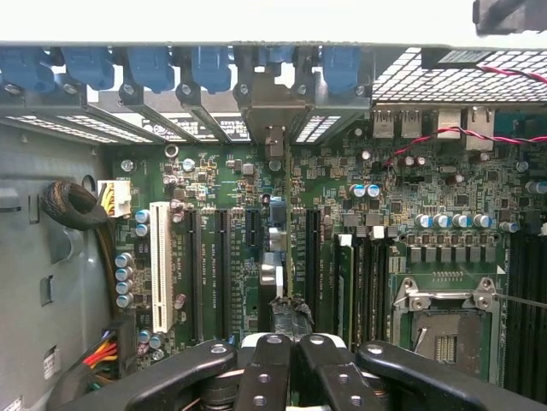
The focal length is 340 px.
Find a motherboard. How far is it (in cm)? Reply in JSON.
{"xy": [386, 247], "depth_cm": 22.7}
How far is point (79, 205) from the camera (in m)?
0.183
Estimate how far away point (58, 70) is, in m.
0.115
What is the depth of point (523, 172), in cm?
23.1
